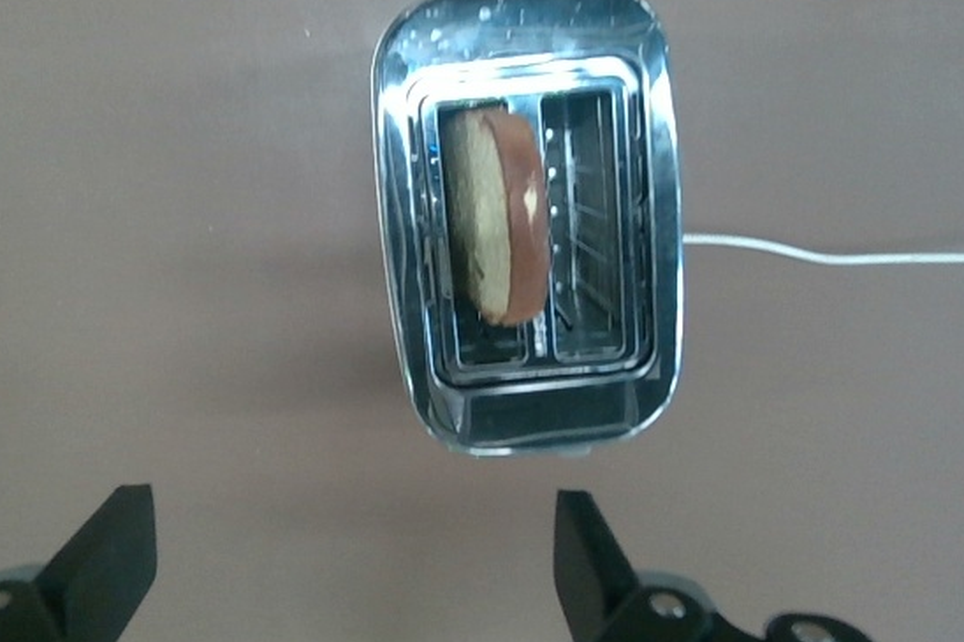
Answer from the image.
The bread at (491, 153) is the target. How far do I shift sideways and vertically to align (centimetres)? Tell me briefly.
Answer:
Slide 5.1 cm to the right and 8.9 cm up.
